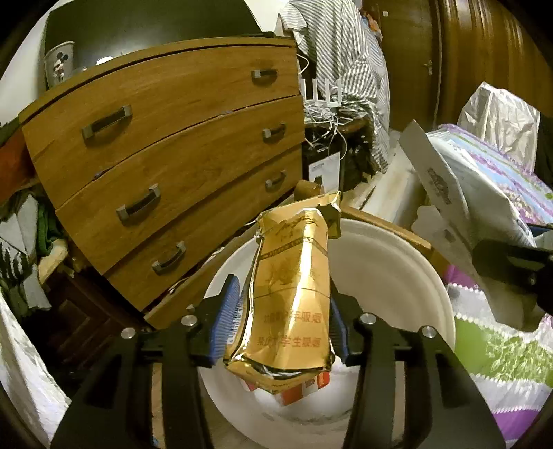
Query: Estimate the camera's range to the red-and-white scrap near x=304, y=387.
Result: 9.3 inches.
Query: What is the Euclidean distance between the point at x=136, y=252 and the gold packet near x=294, y=269?
Result: 18.7 inches.
Query: farther from camera: the white tub near x=397, y=276 or the gold packet near x=294, y=269?
Result: The white tub.
Query: The point at x=199, y=282 and the wooden dresser near x=173, y=155: which one is nearer to the camera?
Result: The wooden dresser near x=173, y=155.
Query: Distance from camera to the point at x=336, y=266 minus distance to the point at x=314, y=263: what is it?
Result: 7.5 inches.
Query: How far is the point at x=350, y=131 from me, looking through this camera?
Result: 35.9 inches.
